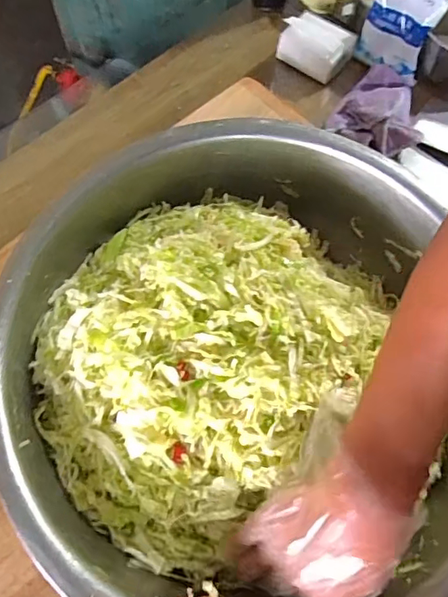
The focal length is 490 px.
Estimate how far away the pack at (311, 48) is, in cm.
82.0
